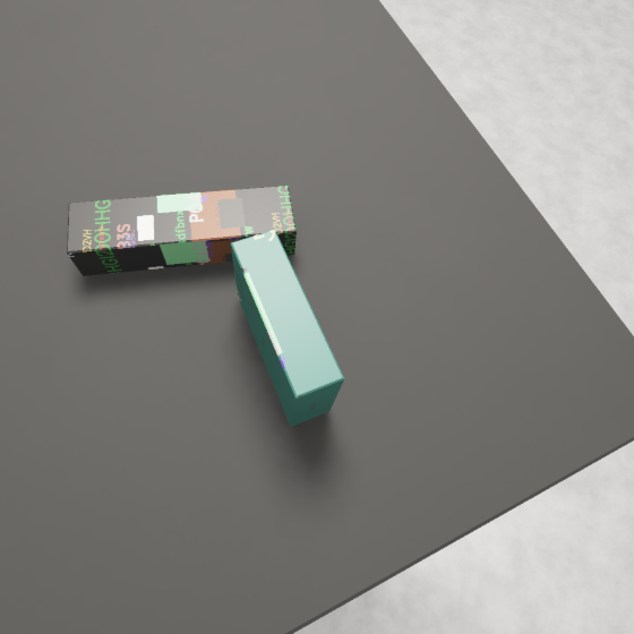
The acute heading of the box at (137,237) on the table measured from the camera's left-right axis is 10°.
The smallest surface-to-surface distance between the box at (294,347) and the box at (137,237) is 0.020 metres.
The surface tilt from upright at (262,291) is 90°.
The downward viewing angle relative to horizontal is 65°.
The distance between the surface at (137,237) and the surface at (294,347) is 0.122 metres.
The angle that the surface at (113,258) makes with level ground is 90°.
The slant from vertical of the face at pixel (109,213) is 90°.
